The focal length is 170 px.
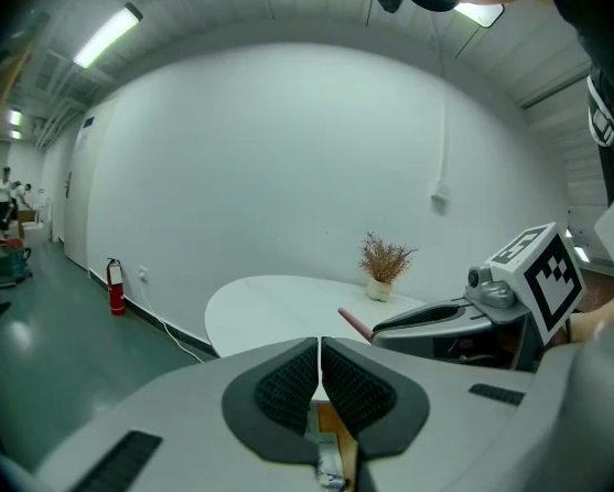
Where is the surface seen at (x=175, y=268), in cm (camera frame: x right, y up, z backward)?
(-85.2, -13.6, -93.2)

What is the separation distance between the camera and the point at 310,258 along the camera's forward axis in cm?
82.2

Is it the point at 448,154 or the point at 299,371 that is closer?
the point at 299,371

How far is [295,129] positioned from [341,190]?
0.403 meters

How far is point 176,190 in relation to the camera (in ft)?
2.915

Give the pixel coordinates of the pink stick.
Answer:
(353, 324)

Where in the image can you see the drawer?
(340, 438)

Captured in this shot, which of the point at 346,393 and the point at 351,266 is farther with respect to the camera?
the point at 351,266

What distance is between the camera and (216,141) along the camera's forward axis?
83.3 cm

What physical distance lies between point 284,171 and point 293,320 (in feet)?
2.287

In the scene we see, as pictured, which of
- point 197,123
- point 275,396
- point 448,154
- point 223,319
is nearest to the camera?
point 275,396

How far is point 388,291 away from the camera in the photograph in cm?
62.7

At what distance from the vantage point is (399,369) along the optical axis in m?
0.056

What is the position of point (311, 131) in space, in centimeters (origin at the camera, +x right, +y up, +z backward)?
(1.5, 58.7, -76.8)

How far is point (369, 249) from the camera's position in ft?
2.315

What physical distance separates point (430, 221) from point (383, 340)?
2.835 ft

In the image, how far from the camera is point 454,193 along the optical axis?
704mm

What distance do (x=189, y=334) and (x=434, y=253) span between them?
1651 millimetres

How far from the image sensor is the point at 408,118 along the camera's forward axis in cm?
69.9
